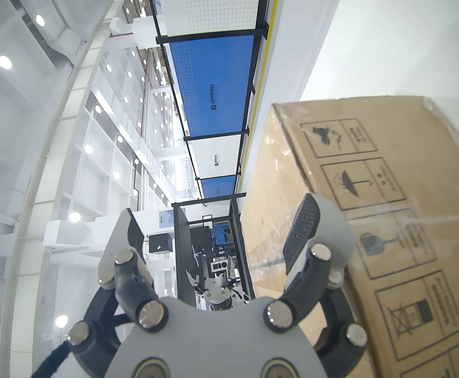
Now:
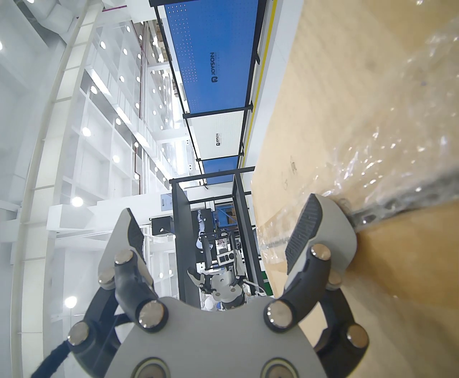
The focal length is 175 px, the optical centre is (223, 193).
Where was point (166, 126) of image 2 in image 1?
[166, 144]
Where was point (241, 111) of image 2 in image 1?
[238, 135]
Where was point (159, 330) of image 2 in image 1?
on the gripper
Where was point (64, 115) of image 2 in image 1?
[68, 133]
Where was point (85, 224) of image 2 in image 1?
[82, 240]
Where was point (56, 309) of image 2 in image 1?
[46, 329]
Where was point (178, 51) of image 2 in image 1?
[179, 76]
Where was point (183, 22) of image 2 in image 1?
[187, 55]
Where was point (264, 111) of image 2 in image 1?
[260, 134]
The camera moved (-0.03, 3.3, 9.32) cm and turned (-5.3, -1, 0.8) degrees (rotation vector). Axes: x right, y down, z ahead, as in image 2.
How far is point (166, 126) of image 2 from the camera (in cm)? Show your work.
Same point in image 1: (166, 144)
Lens distortion: small
Without the rotation = (166, 144) rotated by (5.3, 1, -0.8) degrees = (167, 127)
Disparity in x = 167 - 166 = 1 px, too small to triangulate
Estimated depth ≈ 532.5 cm
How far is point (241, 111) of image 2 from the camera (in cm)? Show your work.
Same point in image 1: (238, 135)
Lens distortion: small
Without the rotation = (238, 135) rotated by (5.3, 1, -0.8) degrees = (241, 116)
Disparity in y = 116 - 111 = 5 px, too small to triangulate
Estimated depth ≈ 286.0 cm
